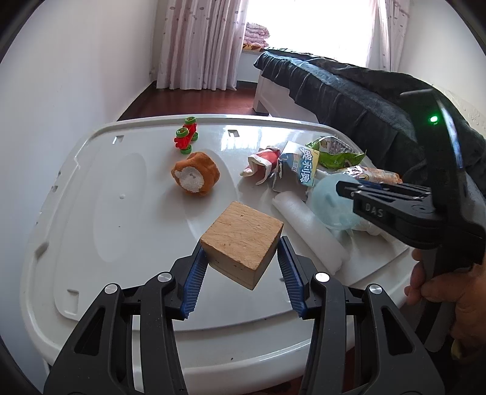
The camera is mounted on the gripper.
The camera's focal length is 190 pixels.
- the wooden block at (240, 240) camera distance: 9.7cm
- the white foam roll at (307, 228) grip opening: 2.9cm
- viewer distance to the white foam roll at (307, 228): 20.1cm
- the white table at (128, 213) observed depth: 18.9cm
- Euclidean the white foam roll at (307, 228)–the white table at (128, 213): 20.9cm
